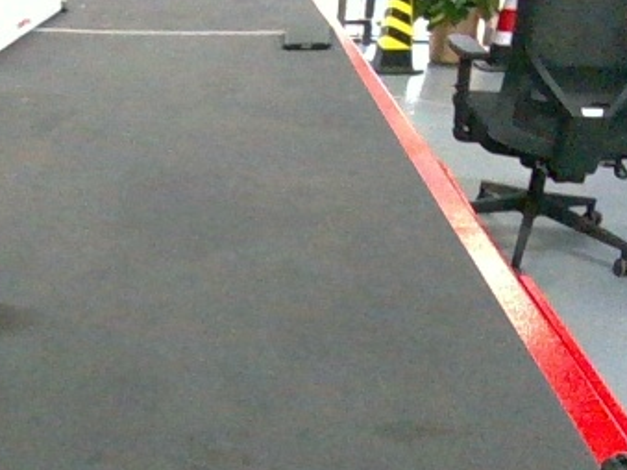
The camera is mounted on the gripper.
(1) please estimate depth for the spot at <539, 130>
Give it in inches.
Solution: 89.1
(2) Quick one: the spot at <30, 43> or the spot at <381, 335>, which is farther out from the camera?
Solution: spot at <30, 43>
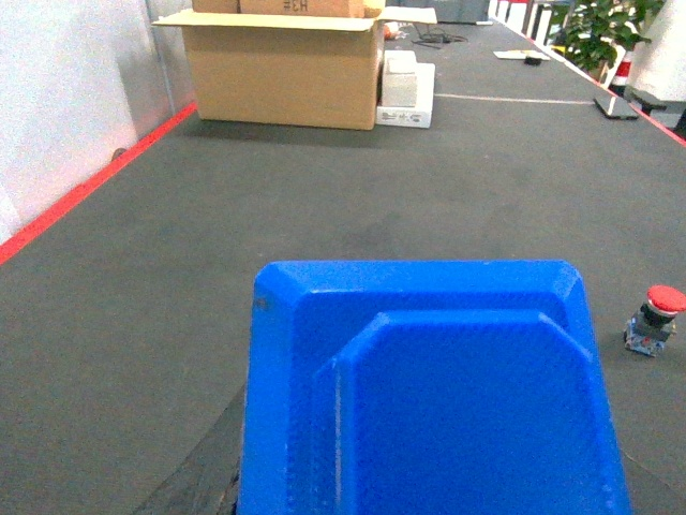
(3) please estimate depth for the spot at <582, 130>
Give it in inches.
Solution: 45.0
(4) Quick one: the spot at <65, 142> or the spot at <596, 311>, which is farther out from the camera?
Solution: spot at <65, 142>
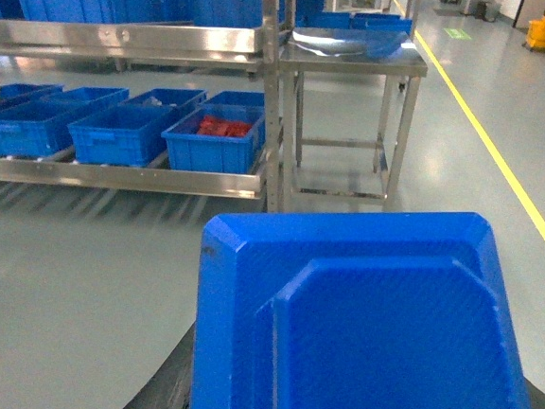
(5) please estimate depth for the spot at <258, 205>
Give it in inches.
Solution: 79.8
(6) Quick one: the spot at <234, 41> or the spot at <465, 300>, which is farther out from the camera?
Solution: spot at <234, 41>
